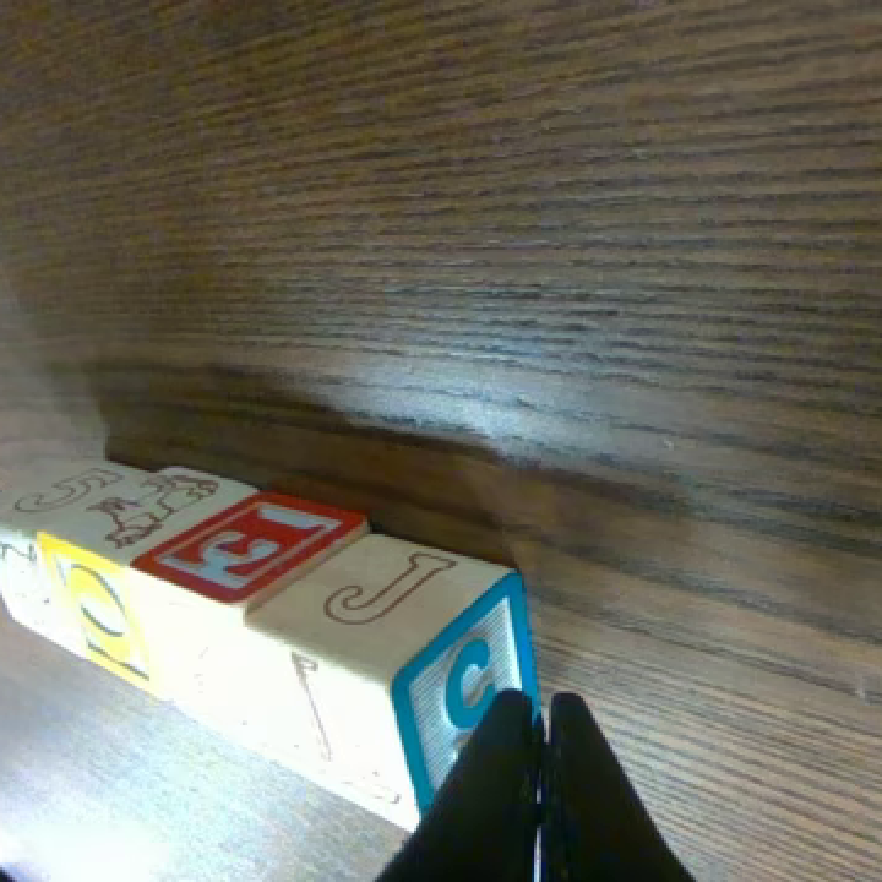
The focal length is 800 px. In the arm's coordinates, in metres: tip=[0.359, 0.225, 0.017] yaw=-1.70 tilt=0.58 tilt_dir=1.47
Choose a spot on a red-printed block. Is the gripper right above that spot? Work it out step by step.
Red-printed block: pixel (260, 542)
Where the gripper would land: (632, 617)
Gap right in the image ≈ -0.060 m
Gap up in the image ≈ 0.000 m
Image right, in the arm's axes = (cos(yaw), sin(yaw)) = (cos(-1.70), sin(-1.70)) = (-0.129, -0.992)
Image up, in the arm's axes = (-sin(yaw), cos(yaw)) = (0.992, -0.129)
Move = gap right * image right + gap up * image up = -0.060 * (-0.129, -0.992) + 0.000 * (0.992, -0.129) = (0.008, 0.060) m
Target = tip + move = (0.359, 0.225) + (0.008, 0.060) = (0.367, 0.285) m
Length of the move = sqrt(0.008^2 + 0.060^2) = 0.061 m
Lined up (within 0.02 m)? 0.061 >= 0.02, so no
